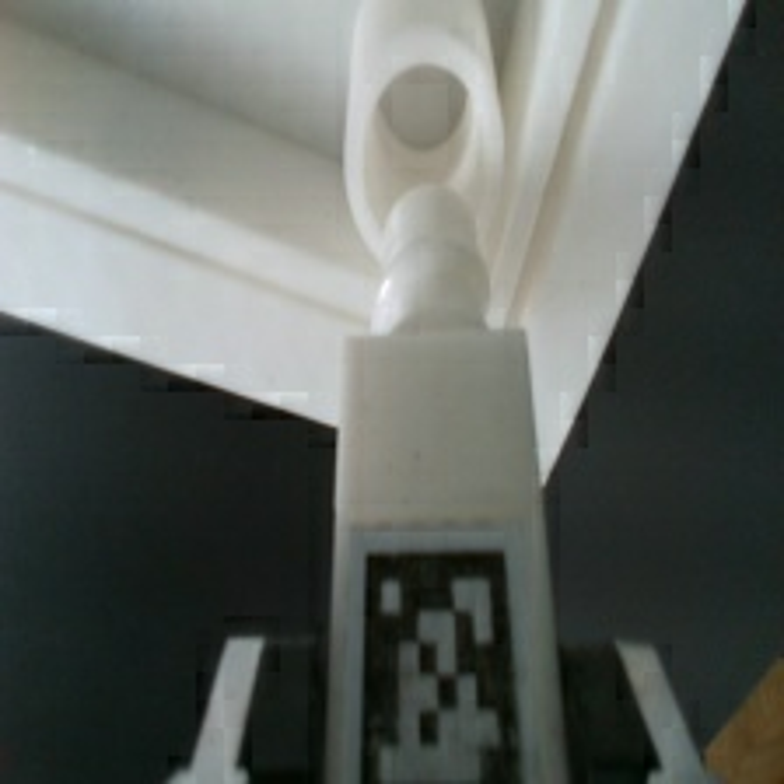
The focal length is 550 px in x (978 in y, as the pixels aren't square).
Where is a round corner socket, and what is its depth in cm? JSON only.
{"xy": [397, 43], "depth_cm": 10.8}
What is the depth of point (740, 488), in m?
0.199
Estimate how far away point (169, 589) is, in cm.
22.2
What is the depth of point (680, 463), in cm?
19.3
